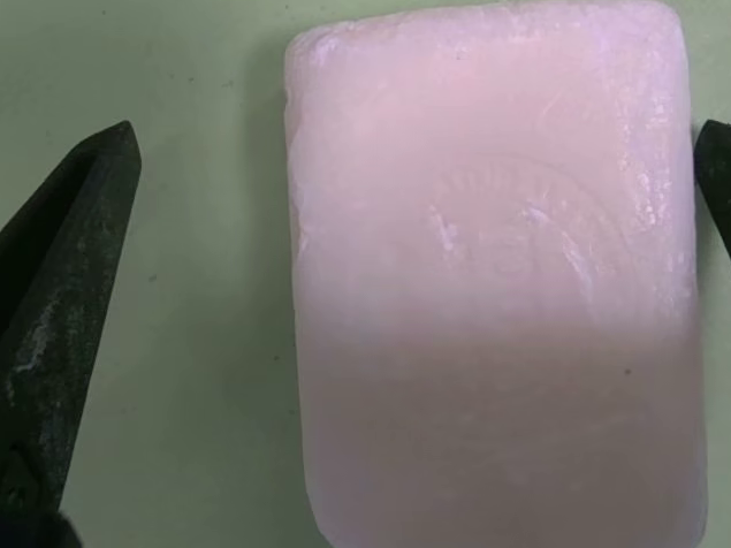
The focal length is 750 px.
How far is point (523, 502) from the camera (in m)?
0.104
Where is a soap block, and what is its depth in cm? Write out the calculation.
Position in the image: (489, 121)
Edges: (294, 297), (695, 279)
Size in the image = sqrt((695 - 294)^2 + (297 - 279)^2) = 401 px
Physical size: about 5.6 cm
Depth = focal length * physical size / size in the image = 750 * 5.6 / 401 = 10.5 cm
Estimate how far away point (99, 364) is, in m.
0.143
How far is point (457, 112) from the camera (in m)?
0.104
